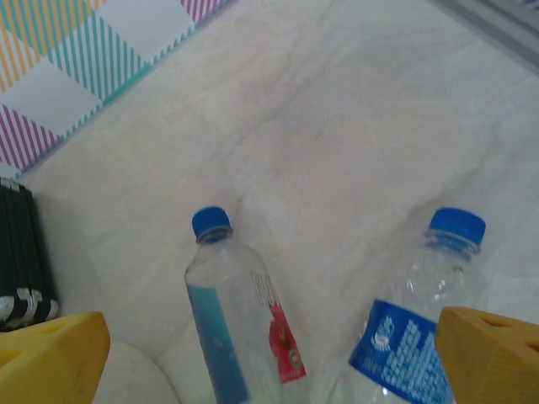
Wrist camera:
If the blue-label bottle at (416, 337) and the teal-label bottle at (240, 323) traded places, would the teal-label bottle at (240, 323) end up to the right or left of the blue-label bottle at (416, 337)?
right
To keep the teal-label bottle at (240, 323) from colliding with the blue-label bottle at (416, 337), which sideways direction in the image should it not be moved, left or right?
right
